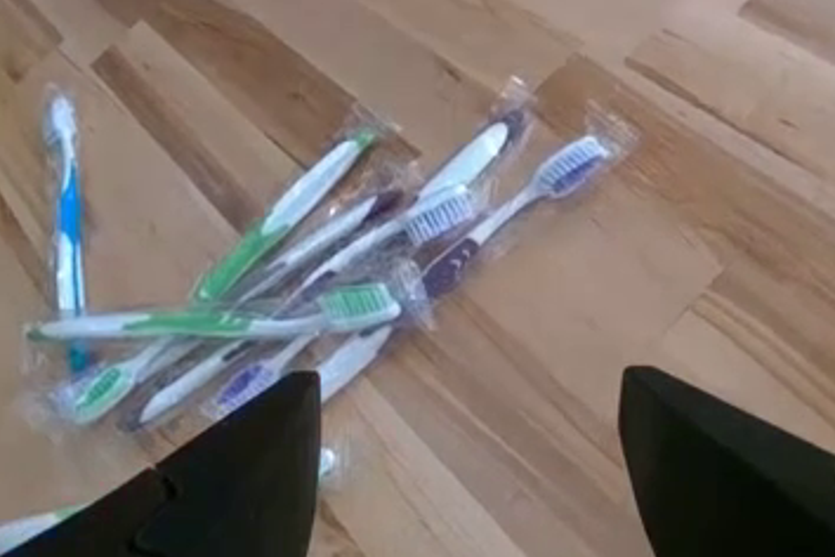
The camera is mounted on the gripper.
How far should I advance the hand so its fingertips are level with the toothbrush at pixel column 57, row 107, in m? 0.365 m
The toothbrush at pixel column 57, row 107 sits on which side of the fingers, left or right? Left
